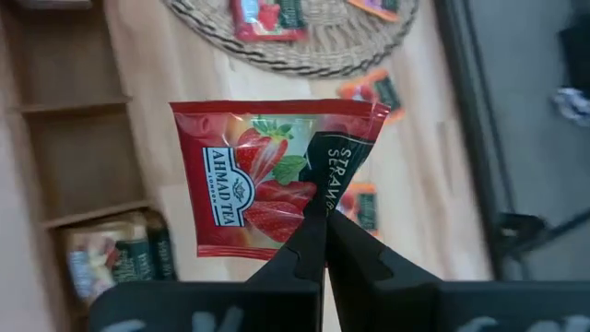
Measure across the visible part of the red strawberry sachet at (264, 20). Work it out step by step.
Real size ≈ 7.4 cm
Endpoints: (234, 20), (303, 20)
Size in pixels = 303 - 234 = 69 px
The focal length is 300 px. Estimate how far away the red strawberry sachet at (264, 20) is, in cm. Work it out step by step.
Distance from the camera = focal length · real size / size in pixels = 300 · 7.4 / 69 = 32.2 cm
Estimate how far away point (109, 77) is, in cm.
24.9
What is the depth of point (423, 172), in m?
0.394
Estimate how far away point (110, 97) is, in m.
0.248
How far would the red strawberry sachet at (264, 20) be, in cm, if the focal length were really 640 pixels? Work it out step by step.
Distance from the camera = focal length · real size / size in pixels = 640 · 7.4 / 69 = 68.6 cm
